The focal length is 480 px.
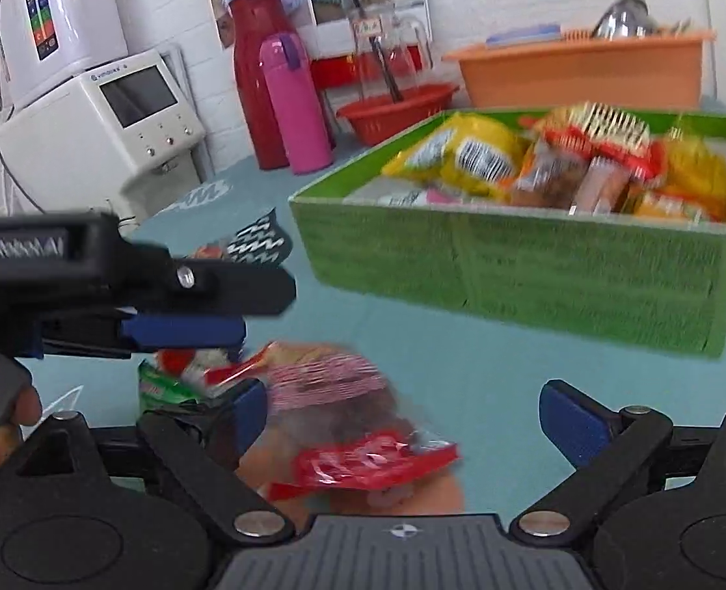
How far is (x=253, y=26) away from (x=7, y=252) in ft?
2.229

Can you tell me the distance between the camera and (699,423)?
16.1 centimetres

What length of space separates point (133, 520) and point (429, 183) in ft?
1.070

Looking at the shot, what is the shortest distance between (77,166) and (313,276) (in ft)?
2.229

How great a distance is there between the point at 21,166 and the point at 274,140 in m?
0.625

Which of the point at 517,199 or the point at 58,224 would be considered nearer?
the point at 58,224

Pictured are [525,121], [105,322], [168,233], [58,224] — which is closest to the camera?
[58,224]

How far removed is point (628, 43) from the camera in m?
0.377

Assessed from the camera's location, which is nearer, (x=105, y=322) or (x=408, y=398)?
(x=105, y=322)

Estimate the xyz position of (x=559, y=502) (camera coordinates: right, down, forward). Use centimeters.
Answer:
(2.7, 3.0, 6.1)

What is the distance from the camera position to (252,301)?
5.87 inches

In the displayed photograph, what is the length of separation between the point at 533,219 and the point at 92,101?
0.782m

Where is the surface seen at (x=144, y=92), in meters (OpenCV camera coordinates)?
(-0.418, -0.369, 0.786)

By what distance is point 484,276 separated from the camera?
250mm

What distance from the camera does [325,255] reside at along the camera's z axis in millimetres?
334

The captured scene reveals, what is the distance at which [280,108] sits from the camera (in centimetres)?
61.7

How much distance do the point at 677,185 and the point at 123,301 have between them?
0.912ft

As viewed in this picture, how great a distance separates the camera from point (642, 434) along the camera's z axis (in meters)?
0.076

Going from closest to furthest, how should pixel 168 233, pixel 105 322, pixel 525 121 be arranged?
pixel 105 322, pixel 525 121, pixel 168 233

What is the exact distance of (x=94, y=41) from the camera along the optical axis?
2.325 ft

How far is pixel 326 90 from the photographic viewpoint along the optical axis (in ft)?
2.546

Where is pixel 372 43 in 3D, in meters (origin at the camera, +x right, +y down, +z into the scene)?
(0.008, -0.363, 0.636)
